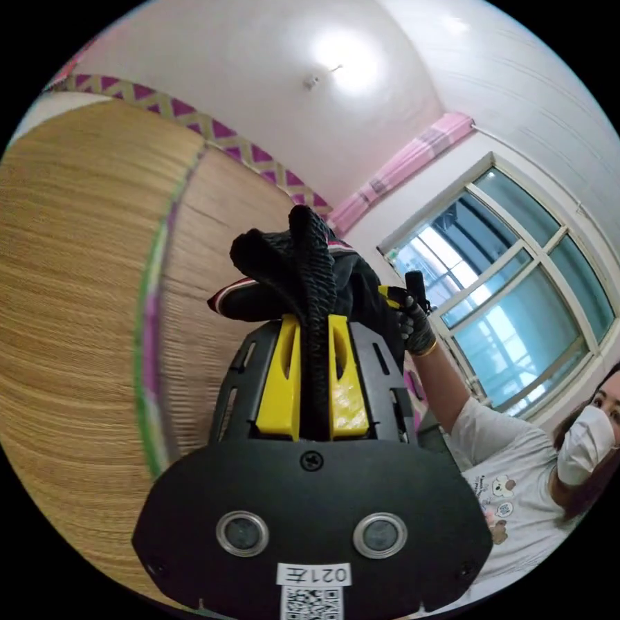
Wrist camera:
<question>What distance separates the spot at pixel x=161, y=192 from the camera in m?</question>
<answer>0.40 meters</answer>
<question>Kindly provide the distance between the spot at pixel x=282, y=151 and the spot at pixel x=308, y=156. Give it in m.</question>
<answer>0.27 meters</answer>
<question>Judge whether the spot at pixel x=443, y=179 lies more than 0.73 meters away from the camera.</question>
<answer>yes</answer>
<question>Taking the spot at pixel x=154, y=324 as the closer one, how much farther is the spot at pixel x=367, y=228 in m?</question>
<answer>1.75 meters</answer>
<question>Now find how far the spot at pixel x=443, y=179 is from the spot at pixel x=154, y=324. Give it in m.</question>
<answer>2.49 meters</answer>
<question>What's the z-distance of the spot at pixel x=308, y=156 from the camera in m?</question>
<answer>1.62 meters</answer>
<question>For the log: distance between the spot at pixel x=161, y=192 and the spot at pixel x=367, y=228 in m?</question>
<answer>2.01 meters</answer>
